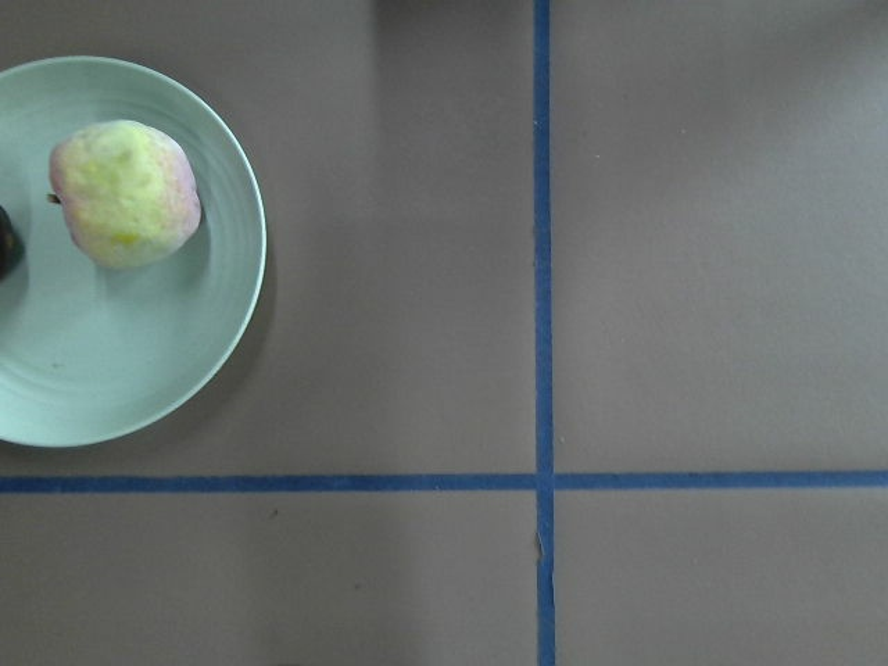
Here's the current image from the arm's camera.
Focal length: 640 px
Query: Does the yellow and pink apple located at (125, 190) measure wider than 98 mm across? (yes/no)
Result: No
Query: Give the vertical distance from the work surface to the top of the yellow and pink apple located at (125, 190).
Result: 74 mm
